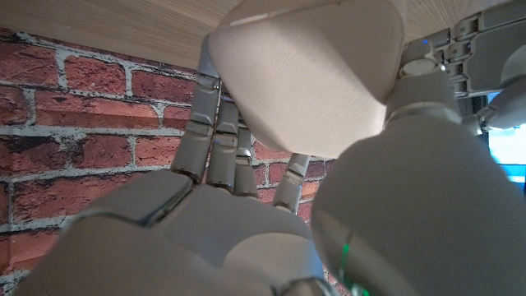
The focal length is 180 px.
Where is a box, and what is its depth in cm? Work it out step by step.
Pixel: (308, 74)
Endpoints: (221, 78), (394, 78)
Span in pixels = 394 - 221 = 173 px
Physical span ~ 8.8 cm
Distance = focal length * physical span / span in pixels = 180 * 8.8 / 173 = 9.2 cm
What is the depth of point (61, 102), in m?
0.324
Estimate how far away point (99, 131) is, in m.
0.348
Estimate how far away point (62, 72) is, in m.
0.320
